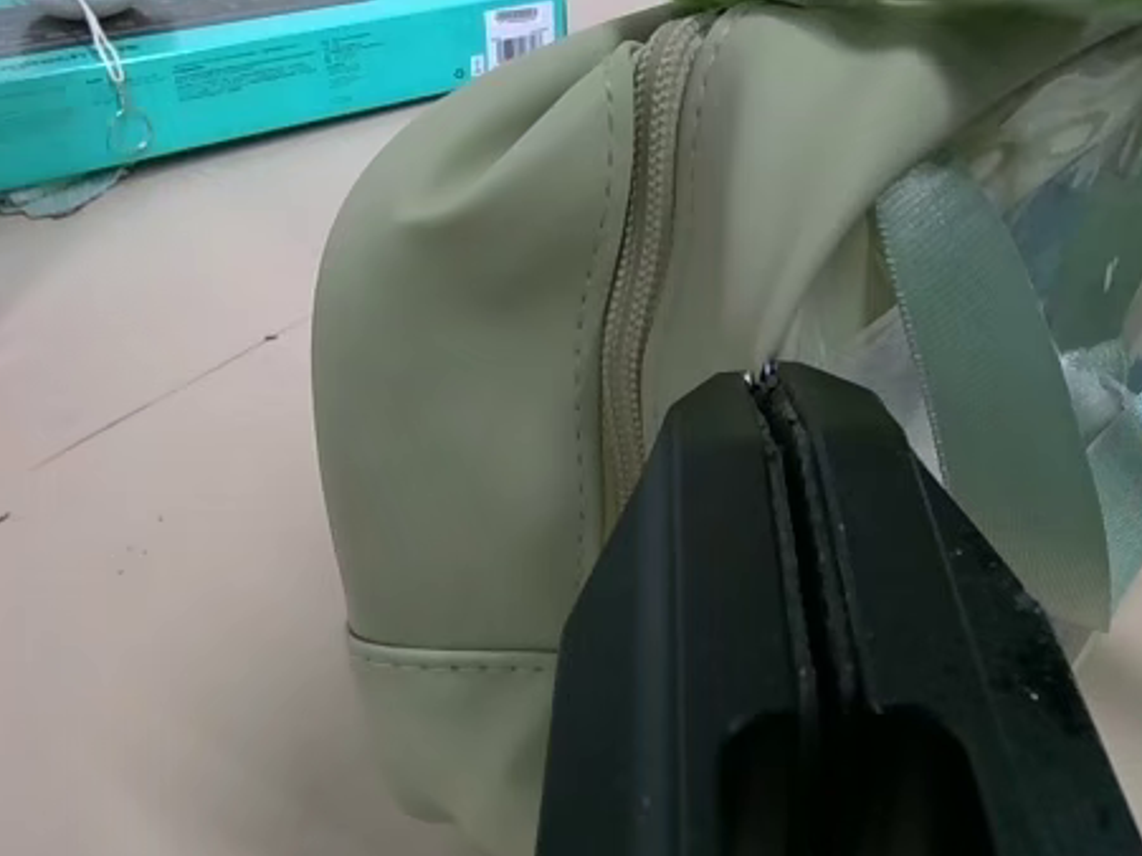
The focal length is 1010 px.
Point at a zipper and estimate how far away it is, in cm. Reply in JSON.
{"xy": [664, 64], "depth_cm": 12.4}
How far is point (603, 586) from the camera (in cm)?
6.6
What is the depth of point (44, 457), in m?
0.295
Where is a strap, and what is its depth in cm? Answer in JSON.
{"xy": [996, 386], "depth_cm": 13.6}
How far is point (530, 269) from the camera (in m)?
0.127
